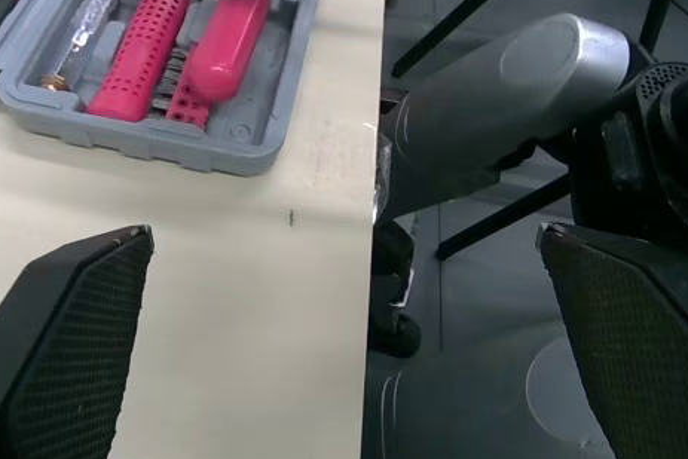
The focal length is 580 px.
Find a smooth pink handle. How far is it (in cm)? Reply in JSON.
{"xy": [122, 98], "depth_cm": 23.3}
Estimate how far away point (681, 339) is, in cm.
6.5
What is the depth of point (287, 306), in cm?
21.5
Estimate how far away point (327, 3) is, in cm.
30.7
